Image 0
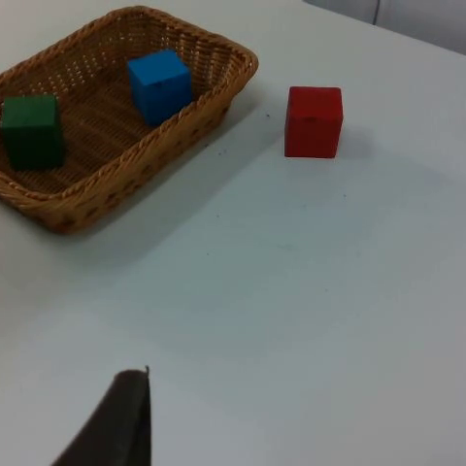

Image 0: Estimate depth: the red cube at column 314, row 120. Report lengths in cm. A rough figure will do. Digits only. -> 56
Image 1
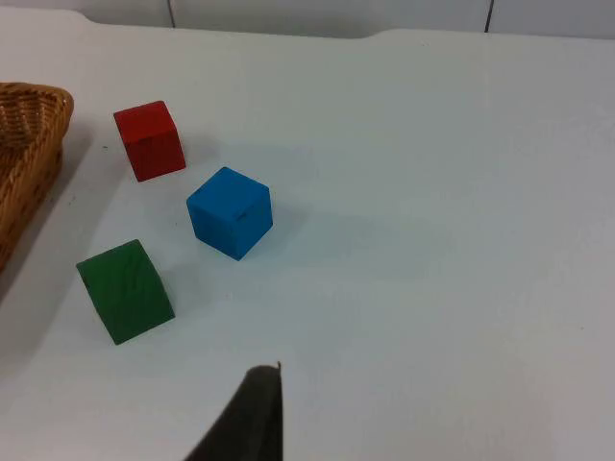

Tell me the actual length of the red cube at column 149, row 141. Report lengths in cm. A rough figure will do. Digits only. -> 7
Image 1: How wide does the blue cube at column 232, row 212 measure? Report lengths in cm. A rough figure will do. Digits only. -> 7
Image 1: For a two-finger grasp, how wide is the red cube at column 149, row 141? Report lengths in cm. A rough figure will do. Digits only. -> 5
